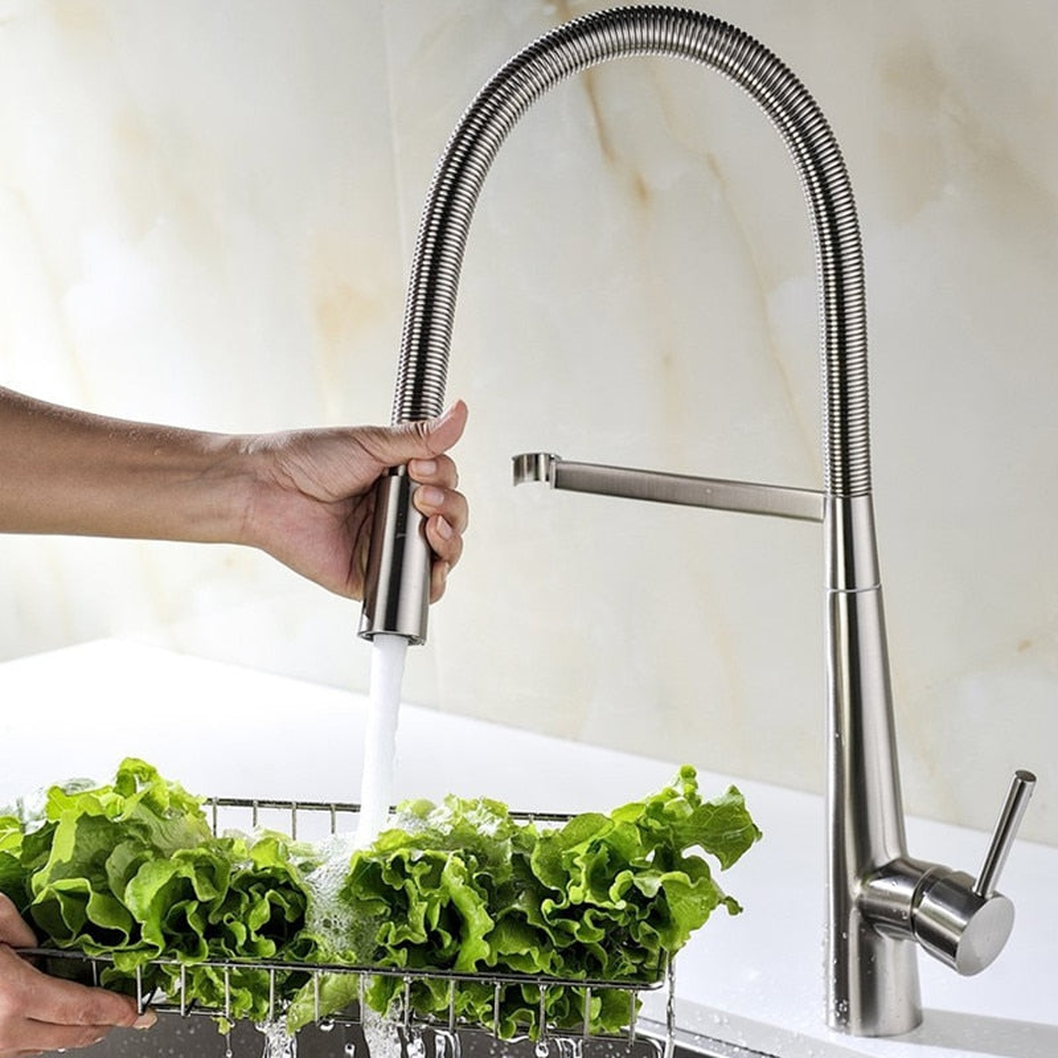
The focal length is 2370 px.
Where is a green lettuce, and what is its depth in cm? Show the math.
Pixel: (536, 902)
Opposite edges: (322, 946), (758, 835)
Size in pixels = √((758 − 322)² + (946 − 835)²) = 450 px
Physical size ≈ 23.1 cm
Depth = focal length × physical size / size in pixels = 2370 × 23.1 / 450 = 121.7 cm
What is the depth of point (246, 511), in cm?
162.7
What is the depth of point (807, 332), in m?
1.79
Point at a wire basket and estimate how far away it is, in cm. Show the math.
Pixel: (316, 972)
Opposite edges: (31, 951), (671, 1009)
Size in pixels = √((671 − 31)² + (1009 − 951)²) = 643 px
Physical size ≈ 33.6 cm
Depth = focal length × physical size / size in pixels = 2370 × 33.6 / 643 = 123.8 cm
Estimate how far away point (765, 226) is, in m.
1.80
